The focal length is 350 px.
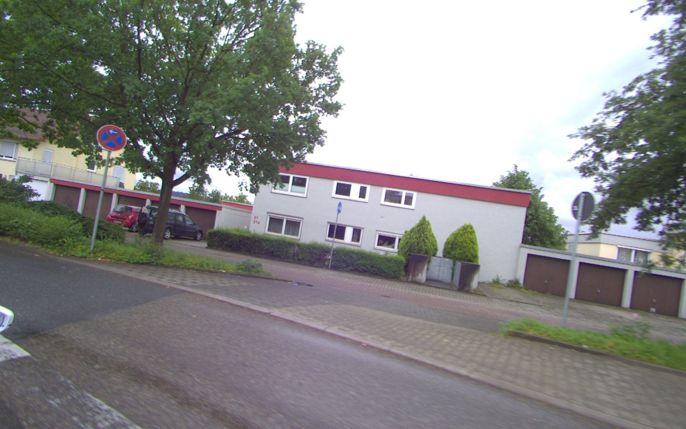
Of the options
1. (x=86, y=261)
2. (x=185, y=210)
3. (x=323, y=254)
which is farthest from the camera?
(x=185, y=210)

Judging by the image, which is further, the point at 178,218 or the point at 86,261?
the point at 178,218

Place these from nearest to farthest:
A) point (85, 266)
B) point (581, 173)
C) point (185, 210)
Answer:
point (85, 266) < point (581, 173) < point (185, 210)

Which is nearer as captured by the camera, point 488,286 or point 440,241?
point 488,286

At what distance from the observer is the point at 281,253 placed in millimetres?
17880

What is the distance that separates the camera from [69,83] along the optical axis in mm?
9931

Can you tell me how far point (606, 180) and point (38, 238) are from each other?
1308 cm

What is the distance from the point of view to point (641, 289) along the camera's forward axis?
19.2 metres

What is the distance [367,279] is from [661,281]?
53.8ft

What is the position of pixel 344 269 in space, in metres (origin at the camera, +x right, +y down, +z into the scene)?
(0.02, 2.13, 17.27)

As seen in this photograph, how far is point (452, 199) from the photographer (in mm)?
21220

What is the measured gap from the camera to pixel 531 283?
66.2 ft

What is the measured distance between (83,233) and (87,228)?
0.98 feet

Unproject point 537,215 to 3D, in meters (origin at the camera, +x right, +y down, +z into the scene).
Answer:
(14.77, -0.63, 26.94)

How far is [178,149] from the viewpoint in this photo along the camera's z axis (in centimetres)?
993

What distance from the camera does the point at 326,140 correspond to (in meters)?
12.0

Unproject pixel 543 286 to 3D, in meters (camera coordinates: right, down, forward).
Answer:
(11.30, 3.42, 20.06)

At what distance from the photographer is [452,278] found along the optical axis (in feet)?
60.7

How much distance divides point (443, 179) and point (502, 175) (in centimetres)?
1310

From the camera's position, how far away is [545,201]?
90.3 ft

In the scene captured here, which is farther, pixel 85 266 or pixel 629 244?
pixel 629 244

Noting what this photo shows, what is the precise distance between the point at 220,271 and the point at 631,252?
32.3 m

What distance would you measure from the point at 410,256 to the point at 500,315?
6.99 m
